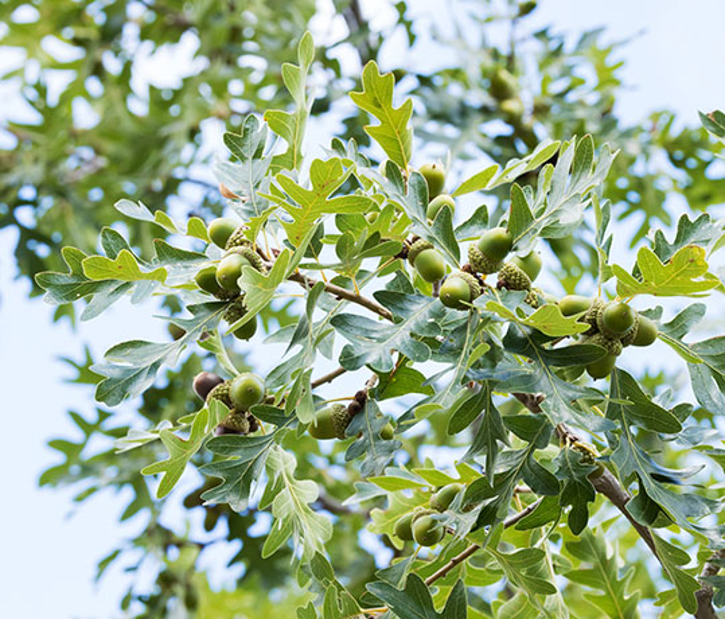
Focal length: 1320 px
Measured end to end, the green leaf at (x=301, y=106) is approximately 9 cm.
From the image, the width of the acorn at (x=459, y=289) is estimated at 2 cm.
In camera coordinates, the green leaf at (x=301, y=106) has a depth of 87 cm.
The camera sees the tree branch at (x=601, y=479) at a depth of 88 cm.
